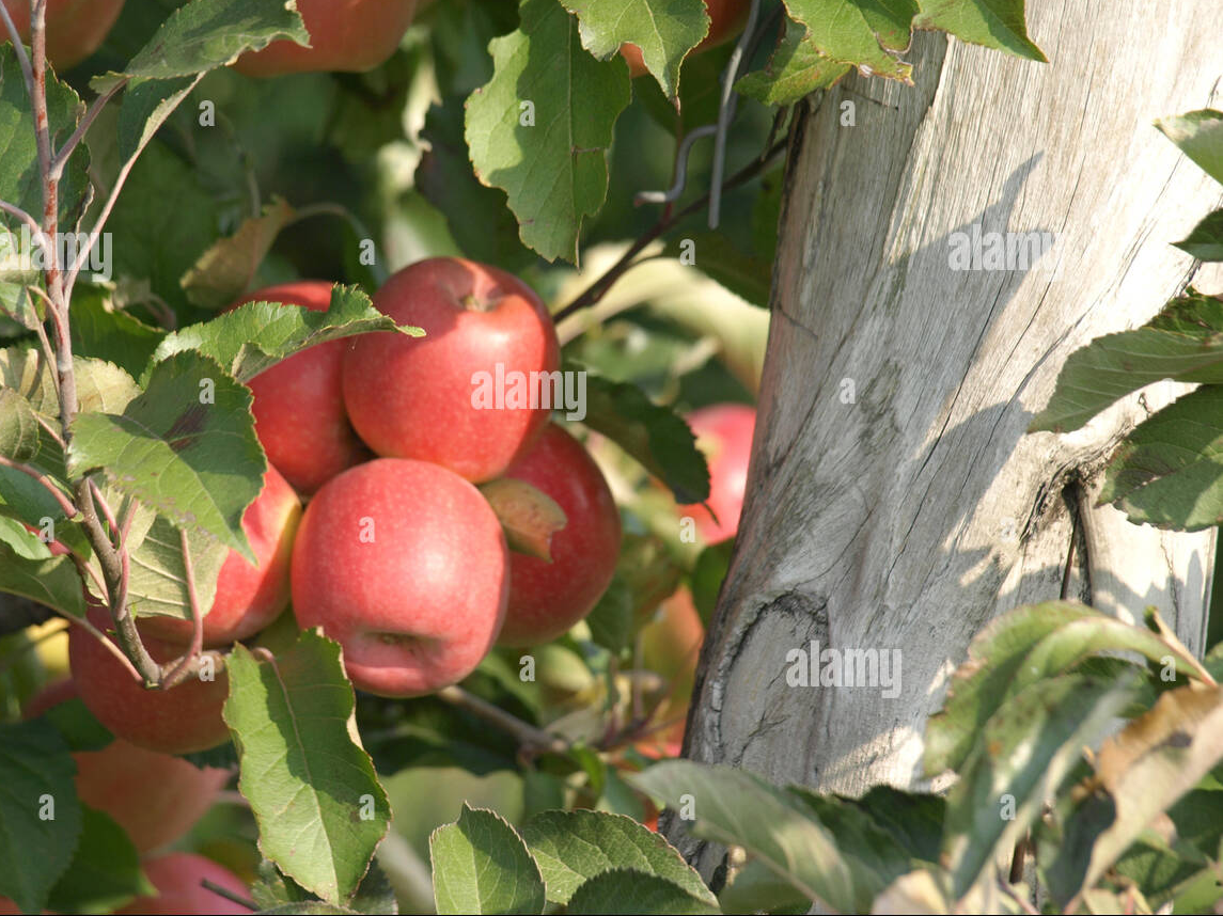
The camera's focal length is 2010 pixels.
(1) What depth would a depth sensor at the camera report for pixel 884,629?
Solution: 0.609 m.
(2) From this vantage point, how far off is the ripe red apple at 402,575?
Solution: 0.645 m.
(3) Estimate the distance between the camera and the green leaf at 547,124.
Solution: 0.650 m.
